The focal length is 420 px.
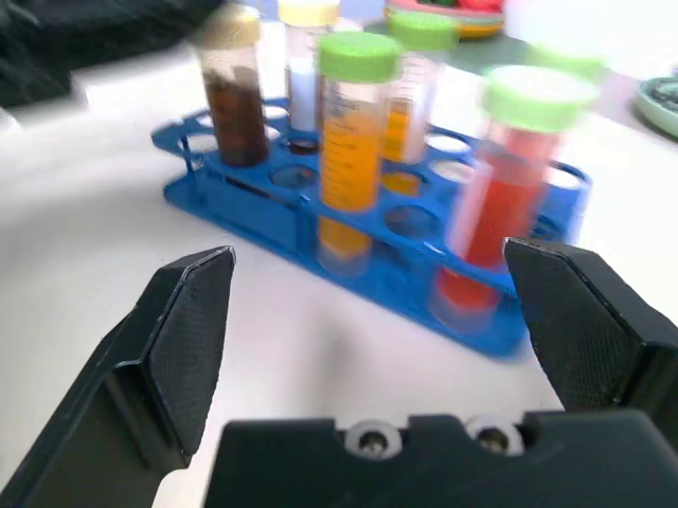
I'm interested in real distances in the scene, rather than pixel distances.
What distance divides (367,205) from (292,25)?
110 millimetres

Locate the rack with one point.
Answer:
[350,266]

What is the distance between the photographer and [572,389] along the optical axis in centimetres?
7.5

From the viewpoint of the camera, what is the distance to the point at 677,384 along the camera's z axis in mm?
58

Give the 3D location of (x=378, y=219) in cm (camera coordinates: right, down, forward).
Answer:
(2.1, -1.6, 19.9)

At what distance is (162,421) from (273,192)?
0.16 meters

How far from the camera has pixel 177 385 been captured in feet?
0.22

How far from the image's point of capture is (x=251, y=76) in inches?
8.40

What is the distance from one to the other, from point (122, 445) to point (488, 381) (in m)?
0.16

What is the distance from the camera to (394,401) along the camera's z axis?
0.565ft

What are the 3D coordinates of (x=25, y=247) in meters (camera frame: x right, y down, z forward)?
(-0.177, -0.004, 0.237)

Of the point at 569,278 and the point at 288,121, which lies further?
the point at 288,121

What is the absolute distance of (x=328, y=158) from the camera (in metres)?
0.19

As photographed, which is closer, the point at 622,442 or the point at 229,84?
the point at 622,442

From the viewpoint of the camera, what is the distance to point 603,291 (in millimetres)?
70

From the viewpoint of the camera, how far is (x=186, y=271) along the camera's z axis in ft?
0.26

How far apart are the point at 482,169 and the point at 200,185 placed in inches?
7.53
